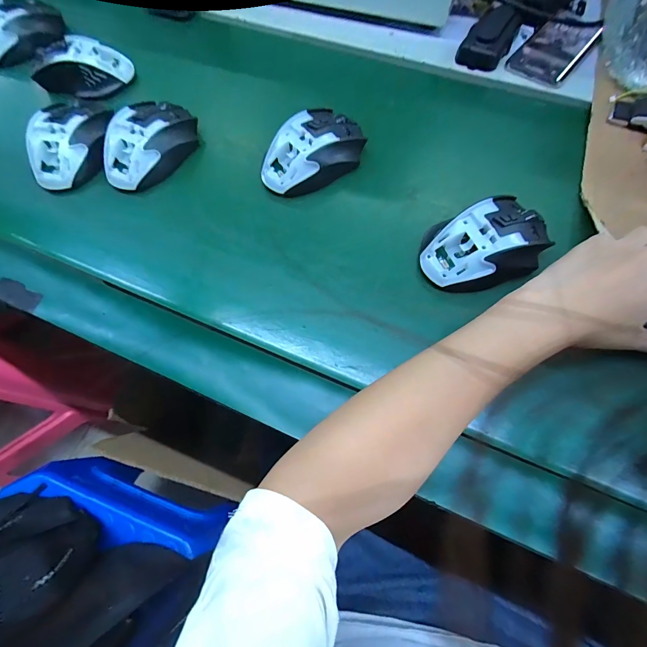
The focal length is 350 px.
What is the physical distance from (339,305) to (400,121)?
48.6cm

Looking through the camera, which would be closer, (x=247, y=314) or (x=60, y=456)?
(x=247, y=314)

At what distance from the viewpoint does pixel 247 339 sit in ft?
0.96

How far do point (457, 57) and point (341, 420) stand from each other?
464mm

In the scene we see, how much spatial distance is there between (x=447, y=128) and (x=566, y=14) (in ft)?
0.61

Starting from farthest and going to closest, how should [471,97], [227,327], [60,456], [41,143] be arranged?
[60,456], [471,97], [41,143], [227,327]

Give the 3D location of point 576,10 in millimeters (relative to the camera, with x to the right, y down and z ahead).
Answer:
(339, -419, 473)

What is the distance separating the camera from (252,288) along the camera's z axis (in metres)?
0.32

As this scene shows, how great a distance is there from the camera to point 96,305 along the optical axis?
30.0 centimetres

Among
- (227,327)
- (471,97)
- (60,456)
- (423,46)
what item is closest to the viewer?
(227,327)

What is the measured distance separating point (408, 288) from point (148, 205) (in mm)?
277

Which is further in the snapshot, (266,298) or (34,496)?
(34,496)

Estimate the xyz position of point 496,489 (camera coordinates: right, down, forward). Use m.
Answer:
(0.118, 0.114, 0.241)

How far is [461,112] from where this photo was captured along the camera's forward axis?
54.6cm

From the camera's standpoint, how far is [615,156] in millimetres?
383

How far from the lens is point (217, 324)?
29.8 cm

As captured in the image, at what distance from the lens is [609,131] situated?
38.8 cm

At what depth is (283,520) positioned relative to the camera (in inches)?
7.51

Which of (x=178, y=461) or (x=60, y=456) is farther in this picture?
(x=60, y=456)

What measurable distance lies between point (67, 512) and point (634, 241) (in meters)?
0.58

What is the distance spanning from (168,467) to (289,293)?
0.40m

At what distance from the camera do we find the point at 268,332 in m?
0.30

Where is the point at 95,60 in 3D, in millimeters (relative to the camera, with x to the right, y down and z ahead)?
(-269, -311, 416)
